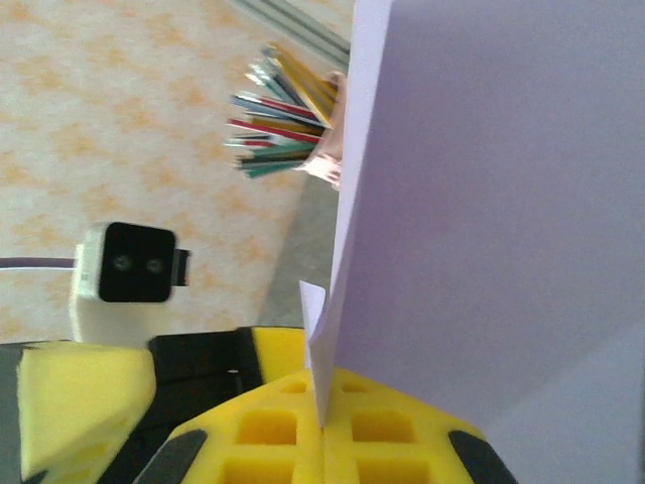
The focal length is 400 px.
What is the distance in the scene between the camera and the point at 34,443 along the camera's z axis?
105 millimetres

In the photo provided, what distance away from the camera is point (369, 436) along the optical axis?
73 millimetres

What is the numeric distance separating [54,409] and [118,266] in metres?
0.100

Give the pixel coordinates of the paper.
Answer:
(484, 202)

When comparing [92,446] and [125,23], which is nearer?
[92,446]

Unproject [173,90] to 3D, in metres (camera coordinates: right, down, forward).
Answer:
(-0.240, -0.233, 0.615)

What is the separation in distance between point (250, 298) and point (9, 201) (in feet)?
1.238

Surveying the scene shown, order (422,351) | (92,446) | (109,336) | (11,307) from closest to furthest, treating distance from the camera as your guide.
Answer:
(92,446), (422,351), (109,336), (11,307)

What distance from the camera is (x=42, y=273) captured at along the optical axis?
0.563 metres

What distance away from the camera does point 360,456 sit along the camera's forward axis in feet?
0.189

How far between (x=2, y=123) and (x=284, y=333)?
1.842 ft

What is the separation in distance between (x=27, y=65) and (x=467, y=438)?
27.33 inches

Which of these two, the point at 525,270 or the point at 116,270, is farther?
the point at 116,270

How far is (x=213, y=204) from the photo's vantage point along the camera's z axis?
0.655m

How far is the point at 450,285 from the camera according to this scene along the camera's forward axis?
16.9cm

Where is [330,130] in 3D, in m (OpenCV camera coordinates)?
(0.003, -0.089, 0.324)

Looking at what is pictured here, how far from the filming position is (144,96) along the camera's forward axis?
599 millimetres

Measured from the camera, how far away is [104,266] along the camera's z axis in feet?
0.634
